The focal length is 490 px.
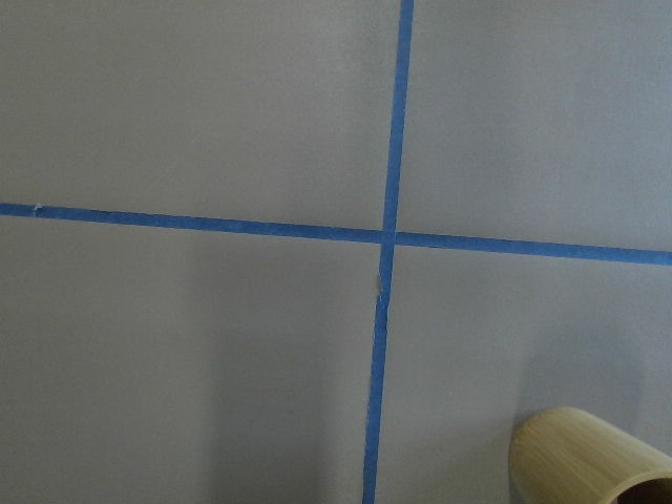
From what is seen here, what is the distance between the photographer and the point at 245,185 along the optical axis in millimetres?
378

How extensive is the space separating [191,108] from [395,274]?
0.679 ft

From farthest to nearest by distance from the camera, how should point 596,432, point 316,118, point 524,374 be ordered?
point 316,118
point 524,374
point 596,432

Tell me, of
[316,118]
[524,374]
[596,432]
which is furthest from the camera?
[316,118]

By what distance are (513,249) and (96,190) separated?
327 millimetres

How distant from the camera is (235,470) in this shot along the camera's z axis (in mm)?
365

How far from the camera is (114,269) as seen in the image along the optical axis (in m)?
0.381

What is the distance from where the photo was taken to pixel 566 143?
0.365 m

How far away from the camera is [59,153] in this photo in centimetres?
38.9

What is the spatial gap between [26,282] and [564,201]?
42.1 cm

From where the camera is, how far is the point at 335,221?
0.372 metres

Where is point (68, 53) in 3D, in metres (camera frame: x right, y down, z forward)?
(-0.219, -0.161, 0.394)

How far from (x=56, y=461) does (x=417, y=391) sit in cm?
28.3

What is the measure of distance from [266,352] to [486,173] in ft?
0.705

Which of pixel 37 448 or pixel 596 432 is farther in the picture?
pixel 37 448

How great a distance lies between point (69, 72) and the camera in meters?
0.393

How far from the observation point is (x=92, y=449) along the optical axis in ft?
1.222

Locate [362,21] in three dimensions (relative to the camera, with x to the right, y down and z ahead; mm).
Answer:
(20, -179, 380)

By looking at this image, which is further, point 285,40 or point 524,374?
point 285,40

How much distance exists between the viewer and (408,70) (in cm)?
37.6

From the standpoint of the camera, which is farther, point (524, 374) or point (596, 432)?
point (524, 374)

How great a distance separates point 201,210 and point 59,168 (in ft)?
0.399

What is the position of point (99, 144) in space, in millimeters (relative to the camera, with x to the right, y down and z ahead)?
(-190, -85, 388)
